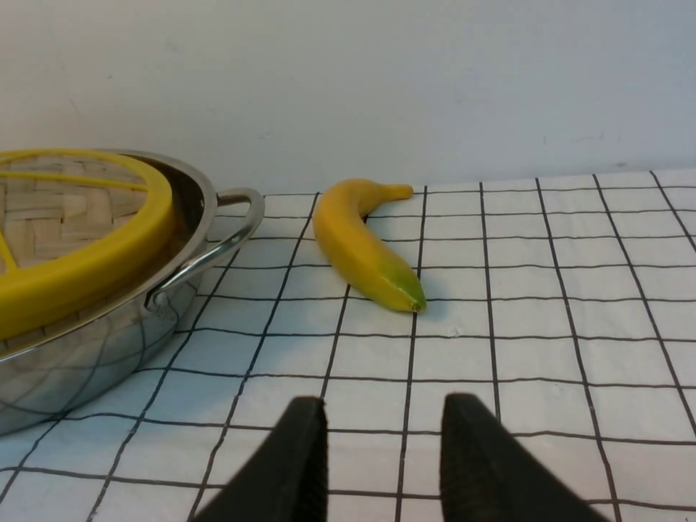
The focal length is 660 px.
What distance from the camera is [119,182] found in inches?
15.96

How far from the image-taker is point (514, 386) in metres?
0.332

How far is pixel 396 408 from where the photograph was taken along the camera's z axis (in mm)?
329

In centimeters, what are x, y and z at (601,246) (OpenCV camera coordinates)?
(17.2, -1.0, 44.6)

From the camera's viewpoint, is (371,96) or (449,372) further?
(371,96)

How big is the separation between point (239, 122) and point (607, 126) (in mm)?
299

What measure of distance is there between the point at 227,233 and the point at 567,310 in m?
0.266

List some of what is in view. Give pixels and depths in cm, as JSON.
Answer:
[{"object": "pot", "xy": [64, 362], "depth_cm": 32.2}]

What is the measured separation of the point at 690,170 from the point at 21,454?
521 millimetres

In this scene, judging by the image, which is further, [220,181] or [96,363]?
[220,181]

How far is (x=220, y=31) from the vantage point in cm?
50.8

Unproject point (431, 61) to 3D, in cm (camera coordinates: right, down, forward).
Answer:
(6.4, -15.3, 50.6)

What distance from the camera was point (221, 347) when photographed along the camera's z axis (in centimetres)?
39.1

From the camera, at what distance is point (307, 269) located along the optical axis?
1.512 ft

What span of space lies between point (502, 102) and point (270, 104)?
0.609ft

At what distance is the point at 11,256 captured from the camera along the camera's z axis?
327 millimetres

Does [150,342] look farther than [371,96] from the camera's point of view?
No

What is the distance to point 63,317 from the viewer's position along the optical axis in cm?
32.3
